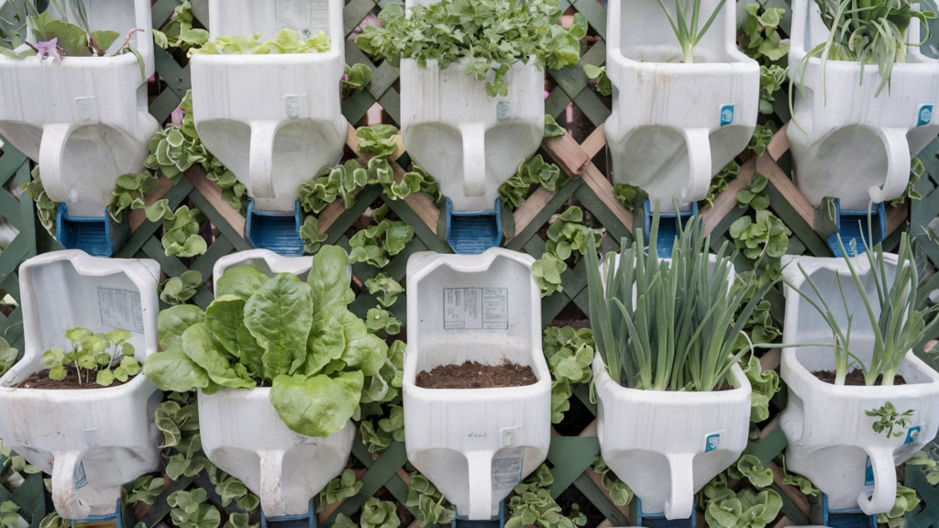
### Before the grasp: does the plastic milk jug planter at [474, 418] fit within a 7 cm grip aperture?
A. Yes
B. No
B. No

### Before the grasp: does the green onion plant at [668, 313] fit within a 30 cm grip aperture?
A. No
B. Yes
B. Yes

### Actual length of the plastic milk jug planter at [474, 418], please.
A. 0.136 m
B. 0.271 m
B. 0.271 m

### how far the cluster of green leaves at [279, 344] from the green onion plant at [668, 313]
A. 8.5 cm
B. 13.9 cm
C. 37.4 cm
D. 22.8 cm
C. 37.4 cm

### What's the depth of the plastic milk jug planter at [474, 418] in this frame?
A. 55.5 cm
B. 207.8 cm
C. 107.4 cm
C. 107.4 cm

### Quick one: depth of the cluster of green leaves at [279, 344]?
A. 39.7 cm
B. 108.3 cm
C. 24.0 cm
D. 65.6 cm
B. 108.3 cm

